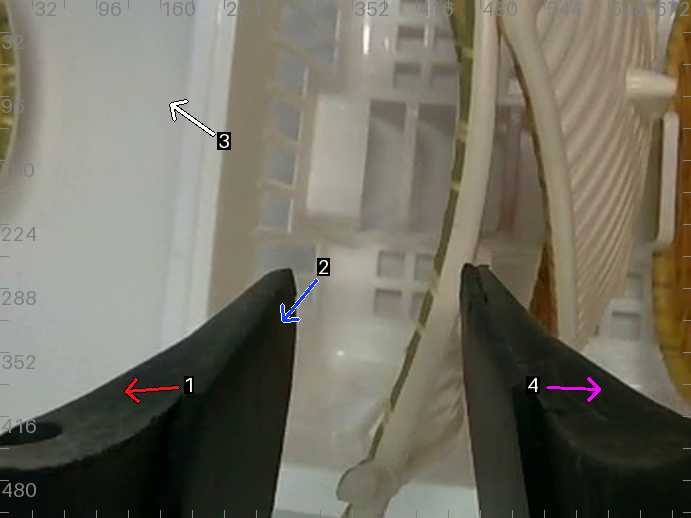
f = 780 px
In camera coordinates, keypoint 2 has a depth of 135 millimeters.
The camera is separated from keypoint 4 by 87 millimeters.
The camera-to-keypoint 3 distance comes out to 438 millimeters.
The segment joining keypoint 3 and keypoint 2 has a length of 330 millimeters.
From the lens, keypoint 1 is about 92 millimeters away.
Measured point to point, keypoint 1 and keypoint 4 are 54 millimeters apart.
